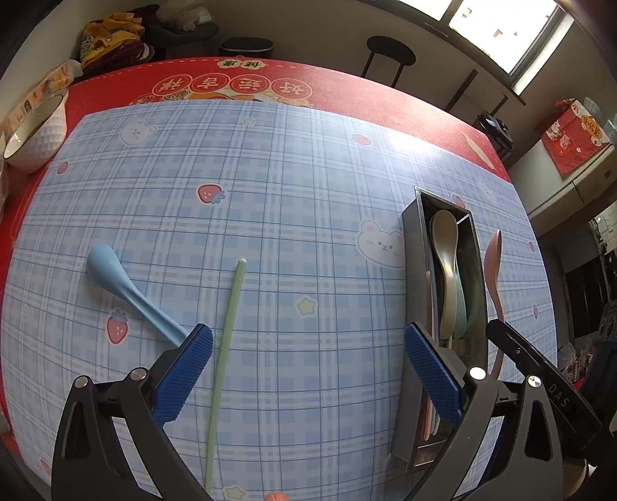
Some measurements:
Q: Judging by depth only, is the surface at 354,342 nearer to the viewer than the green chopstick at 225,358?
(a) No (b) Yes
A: (a)
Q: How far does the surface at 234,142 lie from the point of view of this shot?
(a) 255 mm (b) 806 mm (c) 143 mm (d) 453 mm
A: (a)
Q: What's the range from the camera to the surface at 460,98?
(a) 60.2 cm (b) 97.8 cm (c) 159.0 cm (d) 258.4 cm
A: (b)
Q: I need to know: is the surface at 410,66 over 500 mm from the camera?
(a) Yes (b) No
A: (a)
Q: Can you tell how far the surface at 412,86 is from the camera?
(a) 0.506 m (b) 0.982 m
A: (b)
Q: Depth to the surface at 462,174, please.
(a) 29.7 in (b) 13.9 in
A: (b)
